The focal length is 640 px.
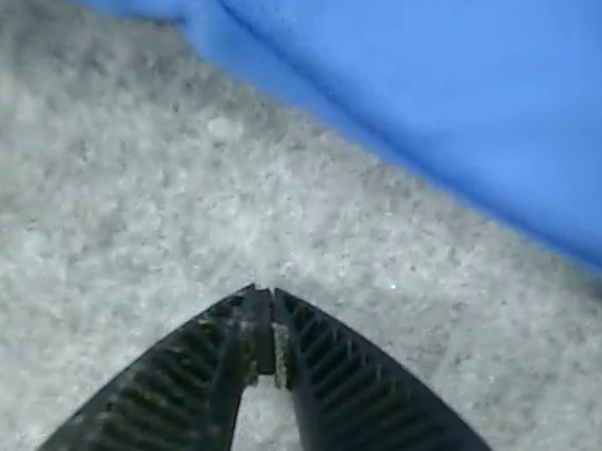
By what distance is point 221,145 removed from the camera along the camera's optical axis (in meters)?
0.12

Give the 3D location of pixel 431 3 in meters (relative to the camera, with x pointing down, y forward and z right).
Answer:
(-0.041, 0.116, 0.024)

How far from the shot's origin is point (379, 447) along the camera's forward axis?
91 mm

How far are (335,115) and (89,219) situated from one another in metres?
0.05

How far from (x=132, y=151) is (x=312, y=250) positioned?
0.129ft

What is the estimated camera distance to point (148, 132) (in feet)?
0.40

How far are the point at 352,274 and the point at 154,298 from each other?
0.130 feet

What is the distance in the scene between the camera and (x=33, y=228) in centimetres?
12.4

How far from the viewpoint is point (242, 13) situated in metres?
0.11

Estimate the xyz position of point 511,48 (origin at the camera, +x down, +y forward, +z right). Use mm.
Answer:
(-33, 118, 39)

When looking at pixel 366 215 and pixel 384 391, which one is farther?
pixel 366 215

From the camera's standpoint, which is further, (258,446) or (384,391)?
(258,446)

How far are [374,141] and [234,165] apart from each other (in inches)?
1.07

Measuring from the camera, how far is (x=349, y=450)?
0.299 ft

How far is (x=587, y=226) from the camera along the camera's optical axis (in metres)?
0.12

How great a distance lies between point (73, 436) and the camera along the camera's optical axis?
0.297 ft

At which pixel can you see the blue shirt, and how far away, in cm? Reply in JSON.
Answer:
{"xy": [546, 79], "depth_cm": 11.9}
